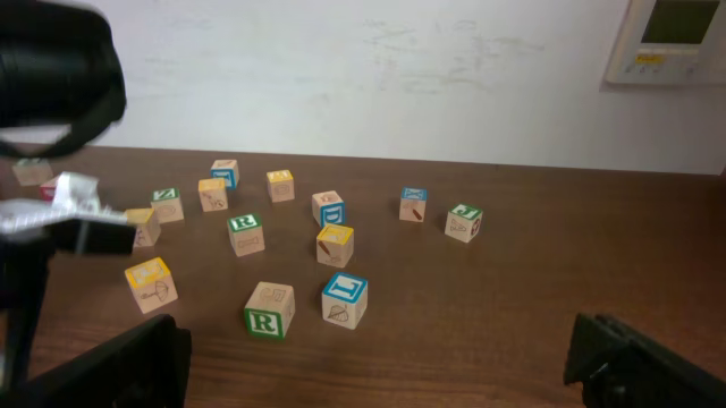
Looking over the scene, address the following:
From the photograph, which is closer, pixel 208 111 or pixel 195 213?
pixel 195 213

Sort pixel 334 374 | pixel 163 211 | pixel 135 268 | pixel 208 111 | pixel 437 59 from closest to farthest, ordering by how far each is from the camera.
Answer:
pixel 334 374 < pixel 135 268 < pixel 163 211 < pixel 437 59 < pixel 208 111

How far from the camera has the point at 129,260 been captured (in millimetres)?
378

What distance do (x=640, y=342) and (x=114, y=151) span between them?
0.740 meters

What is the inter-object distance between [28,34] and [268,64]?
40.5 cm

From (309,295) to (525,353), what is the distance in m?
0.189

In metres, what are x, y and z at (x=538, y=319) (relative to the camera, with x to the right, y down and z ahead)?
(0.158, 0.103, 0.324)

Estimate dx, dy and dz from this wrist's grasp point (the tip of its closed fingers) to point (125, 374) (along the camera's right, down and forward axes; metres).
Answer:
(-0.045, -0.002, -0.024)

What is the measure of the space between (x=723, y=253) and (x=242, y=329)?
20.86 inches

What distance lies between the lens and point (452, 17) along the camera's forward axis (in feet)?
1.686

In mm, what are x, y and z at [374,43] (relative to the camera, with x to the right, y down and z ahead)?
(22, -233, 537)

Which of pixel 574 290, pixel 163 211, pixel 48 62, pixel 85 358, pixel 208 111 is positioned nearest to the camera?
pixel 85 358

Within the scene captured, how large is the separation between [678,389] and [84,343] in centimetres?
36.3

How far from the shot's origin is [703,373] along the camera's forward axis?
0.062 meters

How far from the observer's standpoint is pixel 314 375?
270 millimetres

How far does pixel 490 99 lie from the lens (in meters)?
0.569

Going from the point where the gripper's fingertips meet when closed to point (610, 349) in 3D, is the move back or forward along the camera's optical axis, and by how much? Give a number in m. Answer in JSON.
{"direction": "back", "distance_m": 0.019}

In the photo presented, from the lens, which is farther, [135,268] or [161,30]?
[161,30]

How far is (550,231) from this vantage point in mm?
447

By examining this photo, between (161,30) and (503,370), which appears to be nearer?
(503,370)

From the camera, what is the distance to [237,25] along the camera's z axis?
536 millimetres

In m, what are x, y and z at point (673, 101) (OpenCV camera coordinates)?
(0.476, -0.154, 0.554)

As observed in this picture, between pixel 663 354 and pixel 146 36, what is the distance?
67.3 centimetres

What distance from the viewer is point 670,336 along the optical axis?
1.023ft

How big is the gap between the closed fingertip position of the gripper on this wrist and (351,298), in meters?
0.205

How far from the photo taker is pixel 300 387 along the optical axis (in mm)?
262

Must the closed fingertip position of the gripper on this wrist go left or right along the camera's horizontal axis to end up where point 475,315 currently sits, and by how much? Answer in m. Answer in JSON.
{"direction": "right", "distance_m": 0.103}
